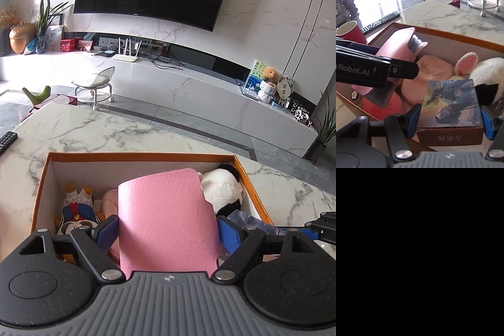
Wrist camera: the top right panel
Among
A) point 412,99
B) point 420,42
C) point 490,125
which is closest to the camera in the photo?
point 490,125

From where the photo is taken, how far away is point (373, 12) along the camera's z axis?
67.18 inches

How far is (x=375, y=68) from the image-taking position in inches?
4.40

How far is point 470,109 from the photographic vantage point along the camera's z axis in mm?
120

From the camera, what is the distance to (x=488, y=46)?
26.7 centimetres

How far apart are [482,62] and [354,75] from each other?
0.219 meters

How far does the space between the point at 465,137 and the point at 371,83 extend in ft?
0.258

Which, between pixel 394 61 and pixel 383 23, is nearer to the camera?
pixel 394 61

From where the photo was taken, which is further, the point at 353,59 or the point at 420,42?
the point at 420,42

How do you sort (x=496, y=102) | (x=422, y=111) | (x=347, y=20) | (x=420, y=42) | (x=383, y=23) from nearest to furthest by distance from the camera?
(x=422, y=111), (x=420, y=42), (x=496, y=102), (x=383, y=23), (x=347, y=20)

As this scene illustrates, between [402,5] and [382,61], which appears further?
[402,5]

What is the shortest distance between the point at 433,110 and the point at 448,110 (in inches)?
0.49

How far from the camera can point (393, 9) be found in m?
1.627

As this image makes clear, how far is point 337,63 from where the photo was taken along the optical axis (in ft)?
0.316

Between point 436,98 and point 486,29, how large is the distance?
0.428 meters

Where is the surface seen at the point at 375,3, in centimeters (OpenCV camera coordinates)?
(-64.2, -103.4, 187.6)

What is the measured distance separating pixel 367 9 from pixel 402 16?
1.521m

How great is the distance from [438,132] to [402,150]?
0.051 meters

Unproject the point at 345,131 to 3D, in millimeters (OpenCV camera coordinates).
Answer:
(-41, 25, 76)

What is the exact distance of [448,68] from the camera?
345mm

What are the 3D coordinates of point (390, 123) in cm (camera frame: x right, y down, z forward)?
(-1.9, 2.4, 9.5)

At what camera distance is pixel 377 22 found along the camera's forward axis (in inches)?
23.16

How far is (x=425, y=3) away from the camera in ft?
2.153
